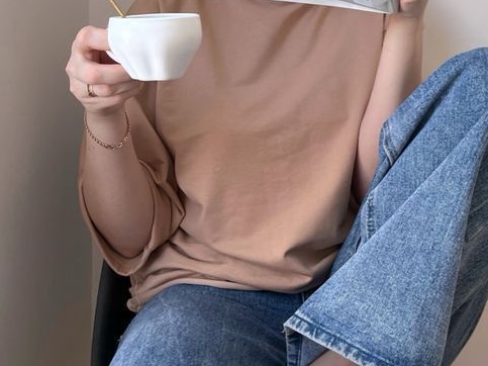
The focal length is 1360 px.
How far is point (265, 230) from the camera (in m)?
1.45
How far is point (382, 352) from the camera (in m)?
1.24
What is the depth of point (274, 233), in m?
1.44
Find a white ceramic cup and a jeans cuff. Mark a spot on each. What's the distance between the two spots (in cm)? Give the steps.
White ceramic cup: at (155, 43), depth ≈ 119.0 cm
Jeans cuff: at (361, 356), depth ≈ 124.0 cm
Difference across the image ≈ 33.6 cm
Depth difference = 124.0 - 119.0 = 5.0 cm
Total distance = √(difference across the image² + depth difference²) = √(33.6² + 5.0²) = 34.0 cm
